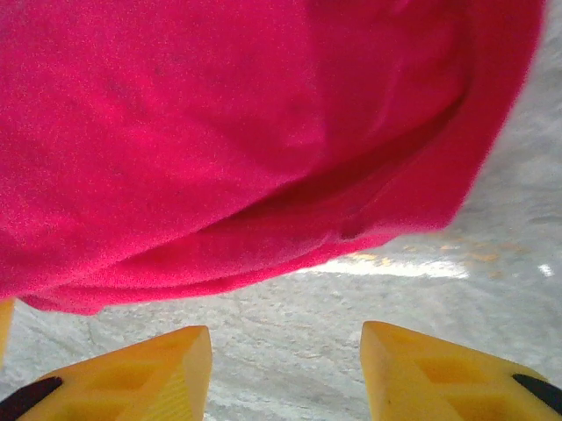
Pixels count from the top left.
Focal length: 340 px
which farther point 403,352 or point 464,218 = point 464,218
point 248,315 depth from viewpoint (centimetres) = 16.5
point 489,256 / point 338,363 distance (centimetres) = 8.0
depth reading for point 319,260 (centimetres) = 13.2
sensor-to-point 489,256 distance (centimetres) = 12.0
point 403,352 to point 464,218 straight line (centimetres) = 6.6
